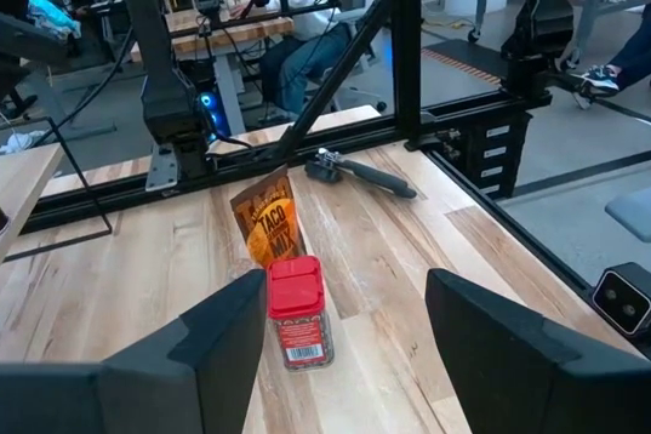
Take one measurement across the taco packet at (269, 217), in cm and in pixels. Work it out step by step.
Actual size ~ 5.8 cm
Opposite edges: (239, 227), (295, 209)
Apparent size = sqrt((295 - 239)**2 + (227 - 209)**2) = 59 px
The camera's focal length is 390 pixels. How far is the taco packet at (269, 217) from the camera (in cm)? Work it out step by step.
Distance = focal length * actual size / apparent size = 390 * 5.8 / 59 = 38.3 cm
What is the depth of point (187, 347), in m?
0.064
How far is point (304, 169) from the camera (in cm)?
65.3
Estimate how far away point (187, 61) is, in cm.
222.7
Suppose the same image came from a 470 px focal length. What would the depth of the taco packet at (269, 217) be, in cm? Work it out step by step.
Distance = focal length * actual size / apparent size = 470 * 5.8 / 59 = 46.2 cm
